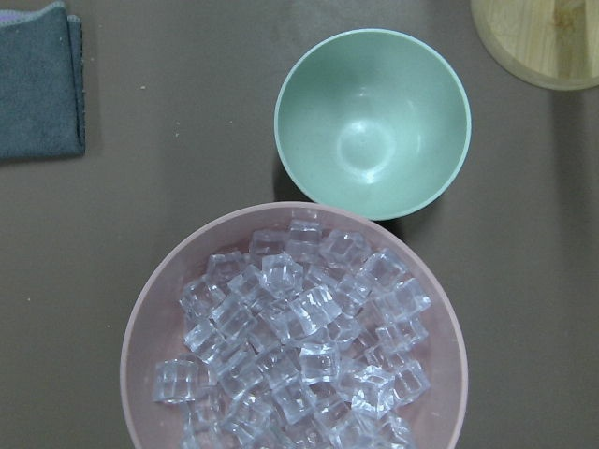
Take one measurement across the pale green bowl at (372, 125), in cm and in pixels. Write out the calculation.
True size ≈ 13.4 cm
Edges: (279, 92), (466, 151)
Apparent size = √((466 - 279)² + (151 - 92)²) = 196 px
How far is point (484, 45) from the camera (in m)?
0.358
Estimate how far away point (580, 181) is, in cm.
34.9
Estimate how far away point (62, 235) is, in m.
0.355
